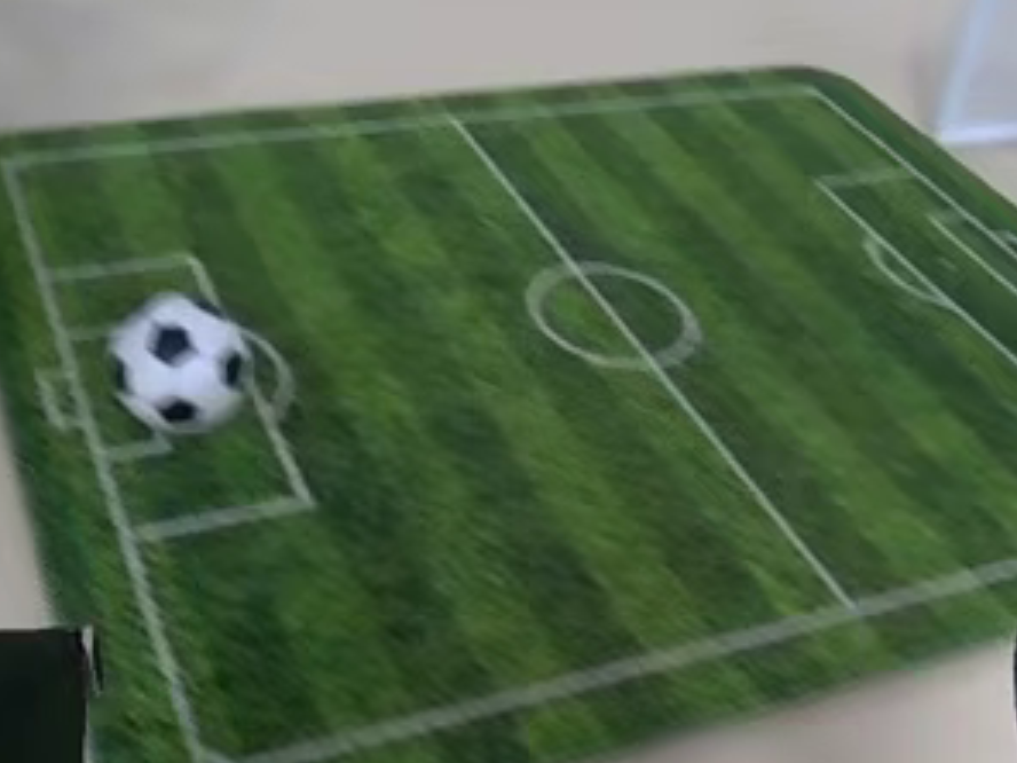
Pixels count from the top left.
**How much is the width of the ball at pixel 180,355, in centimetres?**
Around 2.2 cm across.

